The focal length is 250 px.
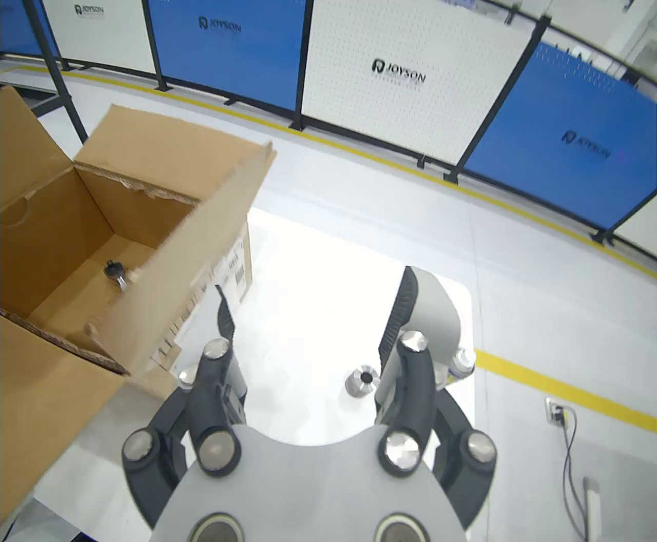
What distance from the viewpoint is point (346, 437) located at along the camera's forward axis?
35.0cm

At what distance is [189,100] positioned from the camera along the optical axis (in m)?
2.233

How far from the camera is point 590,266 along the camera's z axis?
1803 mm

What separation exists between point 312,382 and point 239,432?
34.5 centimetres

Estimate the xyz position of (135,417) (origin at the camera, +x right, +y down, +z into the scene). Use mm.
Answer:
(-243, 185, 323)

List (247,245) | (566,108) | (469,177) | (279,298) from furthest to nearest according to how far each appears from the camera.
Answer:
(469,177) → (566,108) → (279,298) → (247,245)

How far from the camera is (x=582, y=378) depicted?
1.220 meters

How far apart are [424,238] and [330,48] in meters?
1.588

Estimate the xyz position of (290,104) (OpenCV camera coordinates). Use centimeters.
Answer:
(-26.3, -152.3, 212.5)

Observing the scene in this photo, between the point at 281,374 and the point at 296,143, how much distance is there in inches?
84.06

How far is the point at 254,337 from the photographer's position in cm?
40.8

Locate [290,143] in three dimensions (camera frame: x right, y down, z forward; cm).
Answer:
(-25.4, -112.8, 207.0)

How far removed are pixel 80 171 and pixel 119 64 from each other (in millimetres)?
3124

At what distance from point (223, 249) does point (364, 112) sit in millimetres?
2208

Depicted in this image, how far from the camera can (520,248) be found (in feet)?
5.749

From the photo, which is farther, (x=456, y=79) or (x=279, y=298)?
(x=456, y=79)

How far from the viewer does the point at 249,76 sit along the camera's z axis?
80.84 inches

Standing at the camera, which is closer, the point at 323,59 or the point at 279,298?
the point at 279,298

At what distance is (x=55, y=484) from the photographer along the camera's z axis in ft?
0.865

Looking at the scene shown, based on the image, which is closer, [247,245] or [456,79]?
[247,245]

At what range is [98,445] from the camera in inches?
11.72

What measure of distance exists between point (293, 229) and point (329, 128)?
6.667 ft

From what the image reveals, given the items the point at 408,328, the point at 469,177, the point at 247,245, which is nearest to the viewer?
the point at 408,328
